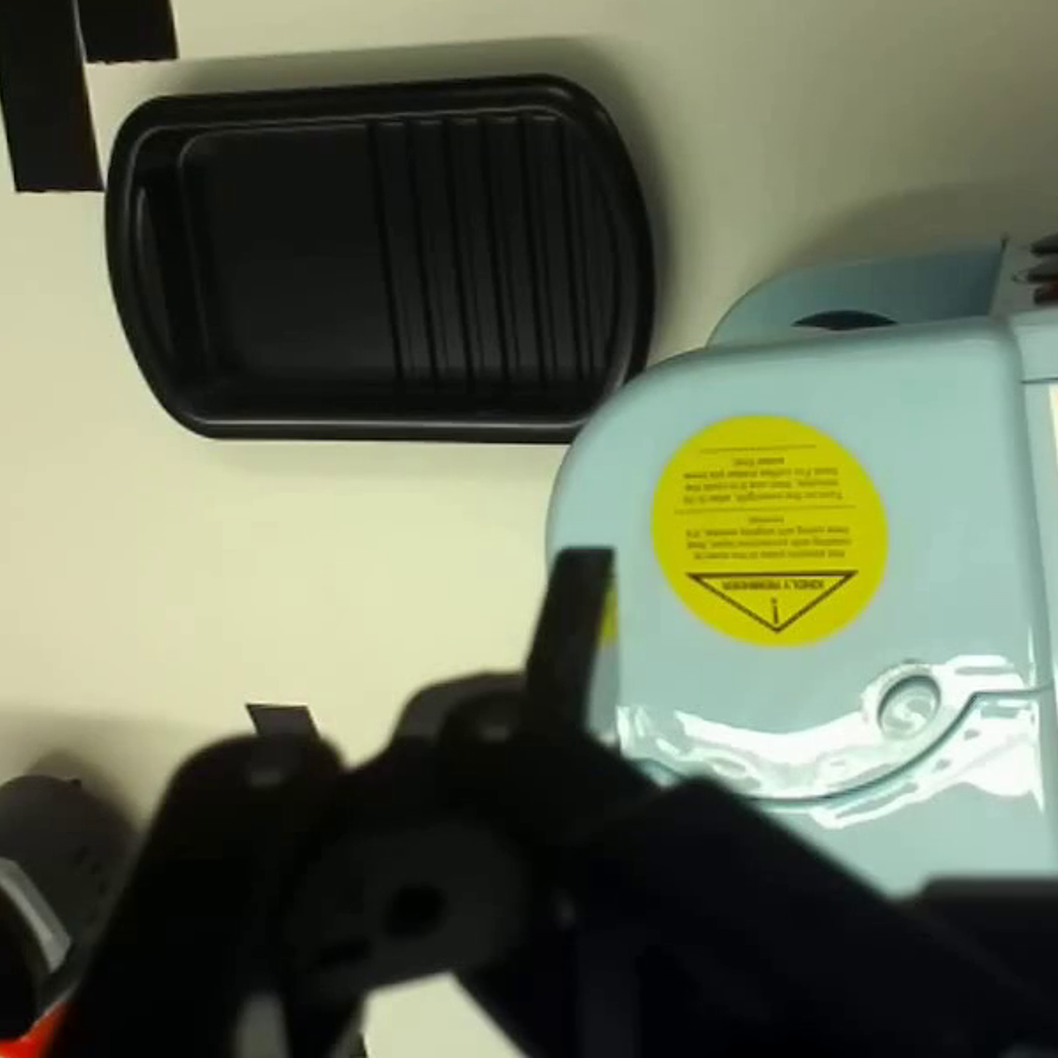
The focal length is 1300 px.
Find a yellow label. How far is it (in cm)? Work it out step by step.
Pixel: (769, 507)
Edges: (652, 531), (885, 531)
Span in pixels = 885 − 652 = 233 px
Physical span ≈ 6.4 cm
Distance = focal length × physical span / span in pixels = 1300 × 6.4 / 233 = 35.7 cm
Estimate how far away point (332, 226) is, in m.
0.59
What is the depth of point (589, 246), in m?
0.55
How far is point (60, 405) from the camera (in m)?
0.66
